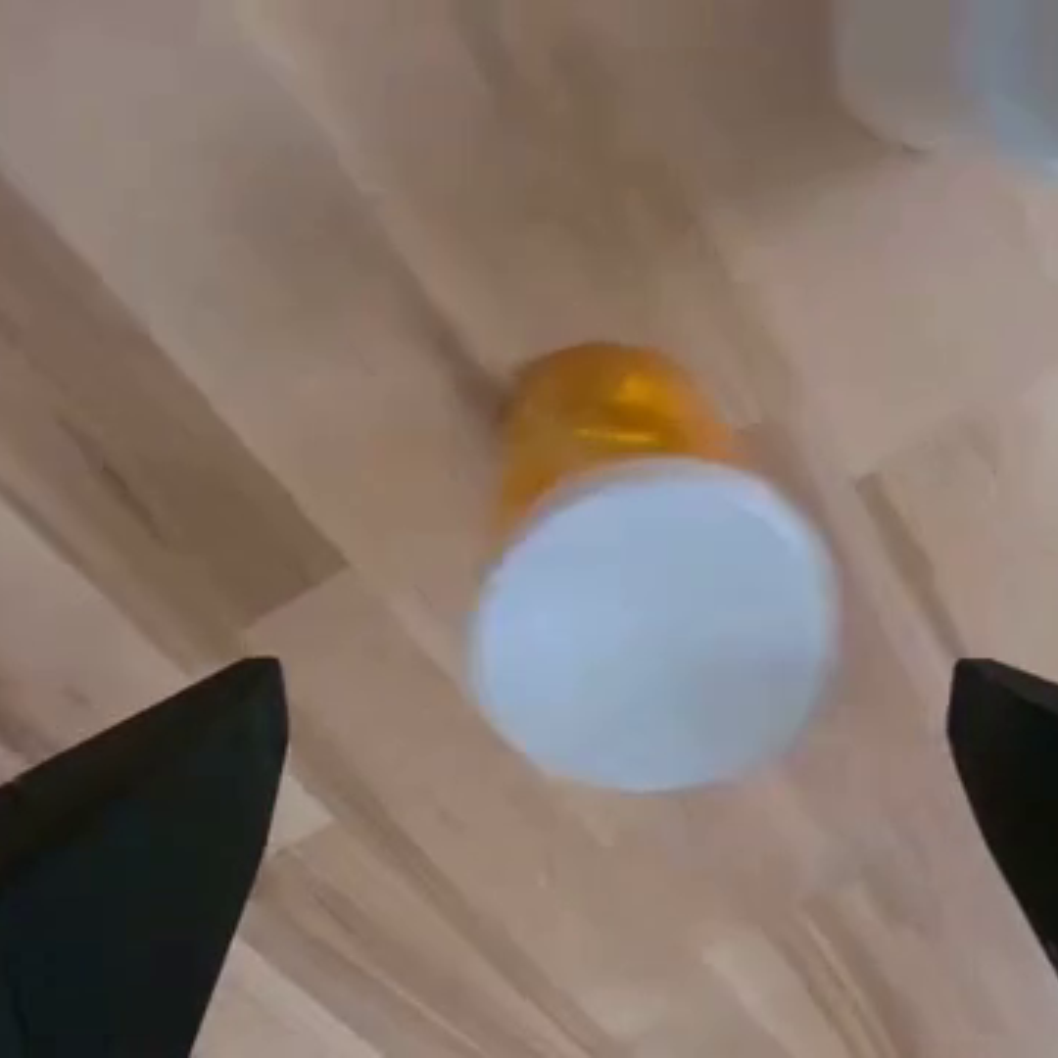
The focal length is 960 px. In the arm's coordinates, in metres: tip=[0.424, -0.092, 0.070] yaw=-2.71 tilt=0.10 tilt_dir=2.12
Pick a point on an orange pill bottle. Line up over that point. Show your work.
Orange pill bottle: pixel (648, 574)
Where the gripper would land: (621, 648)
Error right in the image ~ 0.003 m
Error up in the image ~ 0.011 m
Image right, in the arm's axes = (cos(yaw), sin(yaw)) = (cos(-2.71), sin(-2.71)) = (-0.908, -0.418)
Image up, in the arm's axes = (-sin(yaw), cos(yaw)) = (0.418, -0.908)
Move = error right * image right + error up * image up = 0.003 * (-0.908, -0.418) + 0.011 * (0.418, -0.908) = (0.002, -0.011) m
New position = tip + move = (0.424, -0.092) + (0.002, -0.011) = (0.426, -0.103) m
Length of the move = sqrt(0.002**2 + (-0.011)**2) = 0.011 m
Lined up before moving (within 0.02 m)? 0.011 < 0.02, so yes
